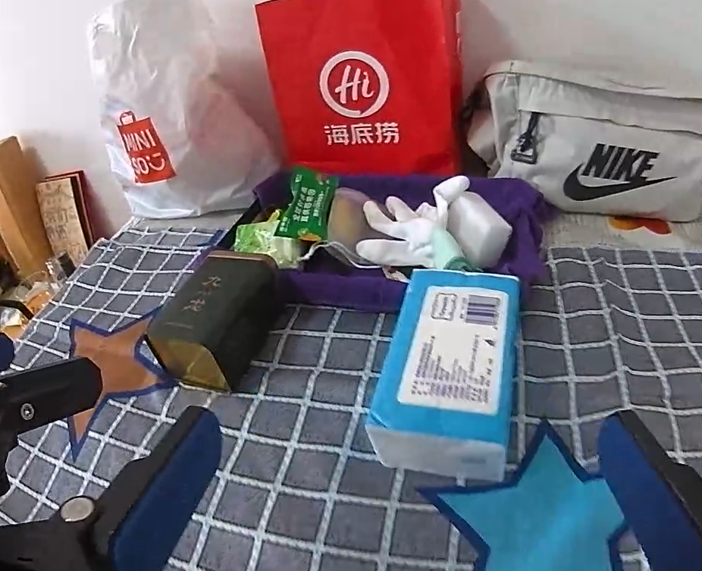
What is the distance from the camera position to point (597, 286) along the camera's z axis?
41.3 cm

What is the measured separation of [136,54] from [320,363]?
1.385 ft

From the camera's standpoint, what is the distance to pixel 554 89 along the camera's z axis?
1.523 feet

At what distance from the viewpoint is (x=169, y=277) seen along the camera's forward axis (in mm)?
539

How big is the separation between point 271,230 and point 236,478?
26.6cm

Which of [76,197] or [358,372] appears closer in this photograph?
[358,372]

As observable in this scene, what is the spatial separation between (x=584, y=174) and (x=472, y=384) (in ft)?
1.086

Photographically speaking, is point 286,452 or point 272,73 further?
point 272,73

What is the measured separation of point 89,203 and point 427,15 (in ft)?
2.731

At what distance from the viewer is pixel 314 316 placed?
45.0cm

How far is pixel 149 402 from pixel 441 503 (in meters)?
0.272

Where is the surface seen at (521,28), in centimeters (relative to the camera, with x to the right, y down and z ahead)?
(21.9, -34.7, 52.8)

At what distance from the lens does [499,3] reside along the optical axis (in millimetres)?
515

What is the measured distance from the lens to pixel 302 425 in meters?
0.357

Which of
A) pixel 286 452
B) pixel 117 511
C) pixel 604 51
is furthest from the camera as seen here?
pixel 604 51

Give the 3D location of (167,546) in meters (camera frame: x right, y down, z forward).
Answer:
(-0.041, 0.055, 0.083)

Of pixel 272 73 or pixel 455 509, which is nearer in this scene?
pixel 455 509

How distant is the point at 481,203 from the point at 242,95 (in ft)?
1.441

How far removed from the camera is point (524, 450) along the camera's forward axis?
304 mm

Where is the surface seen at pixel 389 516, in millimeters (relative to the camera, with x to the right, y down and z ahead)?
(22, 153, 282)

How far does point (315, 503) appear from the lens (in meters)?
0.300

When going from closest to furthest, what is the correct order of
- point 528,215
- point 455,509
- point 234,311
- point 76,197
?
point 455,509 < point 234,311 < point 528,215 < point 76,197

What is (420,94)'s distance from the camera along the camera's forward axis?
509mm
